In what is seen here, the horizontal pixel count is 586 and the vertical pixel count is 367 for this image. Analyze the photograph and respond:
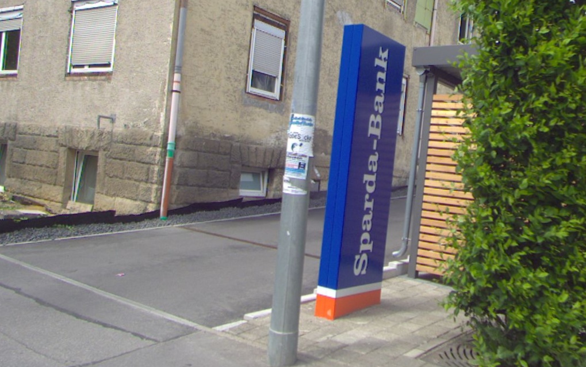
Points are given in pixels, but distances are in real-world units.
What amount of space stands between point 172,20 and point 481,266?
7508mm

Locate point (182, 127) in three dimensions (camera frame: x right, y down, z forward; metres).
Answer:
(-1.93, -0.94, 10.14)

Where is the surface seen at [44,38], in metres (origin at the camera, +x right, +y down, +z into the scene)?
(-5.21, -2.94, 12.35)

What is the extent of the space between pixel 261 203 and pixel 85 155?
3694mm

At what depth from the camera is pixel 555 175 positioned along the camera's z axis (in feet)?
12.1

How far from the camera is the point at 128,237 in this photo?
337 inches

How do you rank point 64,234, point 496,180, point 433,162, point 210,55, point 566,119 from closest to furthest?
point 566,119, point 496,180, point 433,162, point 64,234, point 210,55

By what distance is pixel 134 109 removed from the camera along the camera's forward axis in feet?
33.9

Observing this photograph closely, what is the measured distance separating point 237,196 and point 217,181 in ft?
2.02

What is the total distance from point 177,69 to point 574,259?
7.61 meters

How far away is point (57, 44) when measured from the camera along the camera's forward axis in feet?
39.5

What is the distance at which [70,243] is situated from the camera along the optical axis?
801 centimetres

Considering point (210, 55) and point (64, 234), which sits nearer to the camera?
point (64, 234)

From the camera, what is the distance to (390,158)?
17.7ft

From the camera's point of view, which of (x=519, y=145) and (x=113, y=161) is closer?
(x=519, y=145)

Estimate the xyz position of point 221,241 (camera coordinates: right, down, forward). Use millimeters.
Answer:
(-1039, 821, 8453)

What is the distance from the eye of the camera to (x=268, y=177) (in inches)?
482

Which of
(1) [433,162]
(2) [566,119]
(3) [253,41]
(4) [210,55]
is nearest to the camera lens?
(2) [566,119]

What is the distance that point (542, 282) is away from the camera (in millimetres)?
3731

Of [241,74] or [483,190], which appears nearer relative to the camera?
[483,190]

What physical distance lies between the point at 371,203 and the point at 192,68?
601 centimetres

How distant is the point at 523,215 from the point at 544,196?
19cm

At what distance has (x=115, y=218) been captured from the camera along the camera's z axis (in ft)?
30.0
